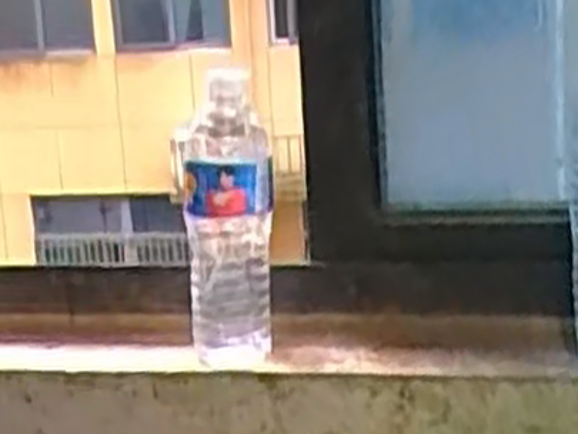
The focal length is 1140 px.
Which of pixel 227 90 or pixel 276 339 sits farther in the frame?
pixel 276 339

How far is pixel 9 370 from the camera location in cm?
92.1

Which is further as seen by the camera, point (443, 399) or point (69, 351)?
point (69, 351)

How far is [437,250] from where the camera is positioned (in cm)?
84.5

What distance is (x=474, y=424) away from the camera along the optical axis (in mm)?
825

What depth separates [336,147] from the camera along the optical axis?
965mm

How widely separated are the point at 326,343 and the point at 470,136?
1.398ft

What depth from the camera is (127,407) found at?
2.866ft

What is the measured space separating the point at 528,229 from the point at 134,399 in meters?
0.322

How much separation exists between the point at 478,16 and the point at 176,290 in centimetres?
43.9

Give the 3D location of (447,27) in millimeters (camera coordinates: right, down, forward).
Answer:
(148, -177, 1078)

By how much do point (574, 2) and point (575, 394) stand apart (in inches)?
26.13

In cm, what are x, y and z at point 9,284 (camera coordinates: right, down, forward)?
(-23.0, 5.6, 92.8)

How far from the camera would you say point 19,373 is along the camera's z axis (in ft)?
2.972

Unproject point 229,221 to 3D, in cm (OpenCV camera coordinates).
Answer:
(-4.4, 0.4, 83.3)

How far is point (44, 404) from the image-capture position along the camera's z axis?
897 mm

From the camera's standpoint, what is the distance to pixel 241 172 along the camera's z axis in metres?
0.816

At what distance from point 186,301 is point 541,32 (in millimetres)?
558

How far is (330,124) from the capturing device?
931 millimetres

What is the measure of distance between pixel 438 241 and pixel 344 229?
0.224m

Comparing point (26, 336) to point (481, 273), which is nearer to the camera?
point (481, 273)
